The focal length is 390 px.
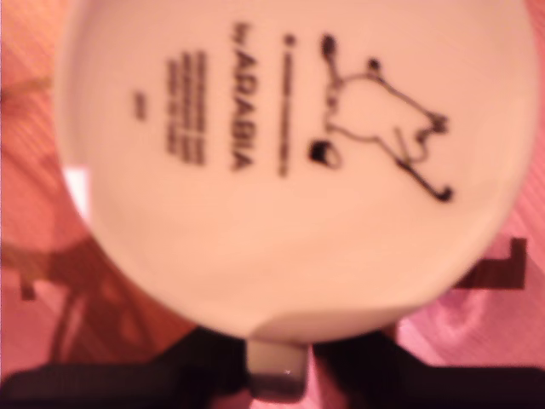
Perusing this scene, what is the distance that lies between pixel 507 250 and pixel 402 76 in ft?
0.328

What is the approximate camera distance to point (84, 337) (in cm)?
14.5

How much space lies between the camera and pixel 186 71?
6.7 cm

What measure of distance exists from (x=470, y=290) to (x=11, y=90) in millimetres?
177

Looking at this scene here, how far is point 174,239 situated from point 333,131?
3.2 cm

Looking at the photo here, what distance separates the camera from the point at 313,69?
0.211ft

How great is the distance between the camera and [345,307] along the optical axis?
63 millimetres

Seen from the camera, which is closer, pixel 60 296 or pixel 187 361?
pixel 187 361

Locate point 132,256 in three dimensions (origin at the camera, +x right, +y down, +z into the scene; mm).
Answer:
(-24, 9, 64)

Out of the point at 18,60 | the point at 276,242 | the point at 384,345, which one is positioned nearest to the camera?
the point at 276,242

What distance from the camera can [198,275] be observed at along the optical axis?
63mm

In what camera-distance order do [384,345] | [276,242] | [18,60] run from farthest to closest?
[18,60], [384,345], [276,242]

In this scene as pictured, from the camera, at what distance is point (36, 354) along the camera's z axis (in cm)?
14.7

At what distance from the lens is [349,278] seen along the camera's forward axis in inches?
2.46

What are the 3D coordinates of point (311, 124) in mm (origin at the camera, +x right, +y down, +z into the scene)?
(6, -14, 66)

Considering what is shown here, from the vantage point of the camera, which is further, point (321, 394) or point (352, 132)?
point (321, 394)

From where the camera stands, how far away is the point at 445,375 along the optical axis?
56mm

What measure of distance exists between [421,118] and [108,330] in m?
0.133

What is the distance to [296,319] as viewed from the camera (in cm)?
6.3

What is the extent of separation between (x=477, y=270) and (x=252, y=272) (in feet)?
0.344

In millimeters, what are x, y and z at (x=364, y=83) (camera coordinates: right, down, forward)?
(14, -20, 64)

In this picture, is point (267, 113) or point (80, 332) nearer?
point (267, 113)

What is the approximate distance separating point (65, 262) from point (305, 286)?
4.54 inches
